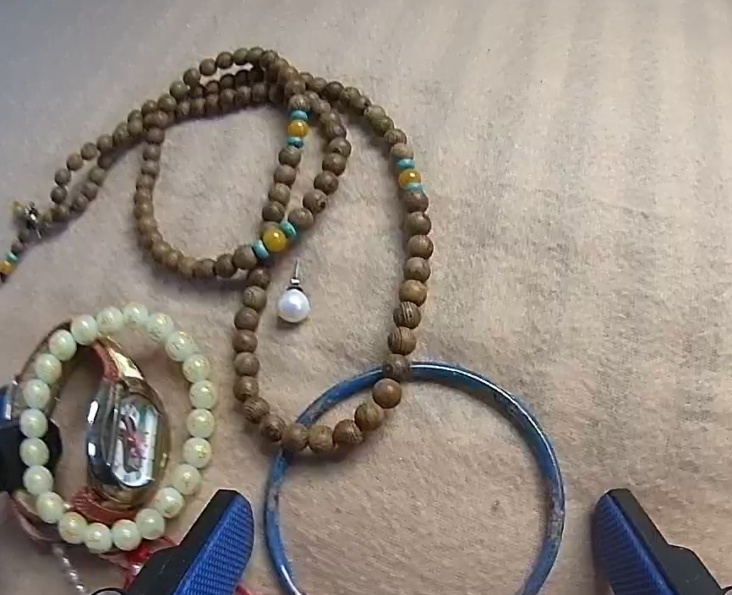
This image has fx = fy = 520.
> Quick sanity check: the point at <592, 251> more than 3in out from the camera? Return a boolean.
true
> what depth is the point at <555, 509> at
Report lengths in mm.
about 104mm
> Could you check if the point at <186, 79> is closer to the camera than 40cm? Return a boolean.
true
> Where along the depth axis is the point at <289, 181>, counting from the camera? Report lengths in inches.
about 5.9in
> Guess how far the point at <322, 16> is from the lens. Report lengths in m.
about 0.184m
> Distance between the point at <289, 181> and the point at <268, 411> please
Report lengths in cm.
about 6.7cm
